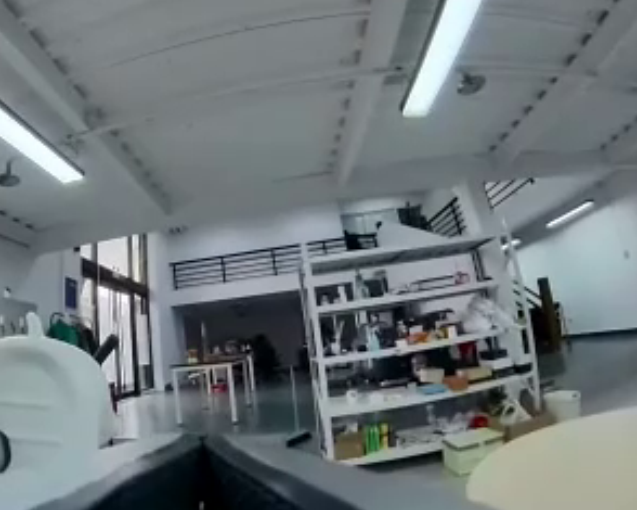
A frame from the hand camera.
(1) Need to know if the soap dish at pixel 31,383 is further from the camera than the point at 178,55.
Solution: No.
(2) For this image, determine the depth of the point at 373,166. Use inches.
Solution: Depth: 144.7 in.
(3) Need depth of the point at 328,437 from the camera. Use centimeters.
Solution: About 245.1 cm.
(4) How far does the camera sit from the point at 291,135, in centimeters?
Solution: I'd estimate 280.5 cm.
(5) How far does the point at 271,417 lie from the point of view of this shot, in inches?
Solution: It's roughly 144.2 in from the lens.
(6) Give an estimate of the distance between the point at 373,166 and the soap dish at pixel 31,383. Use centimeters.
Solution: It's about 378.6 cm.
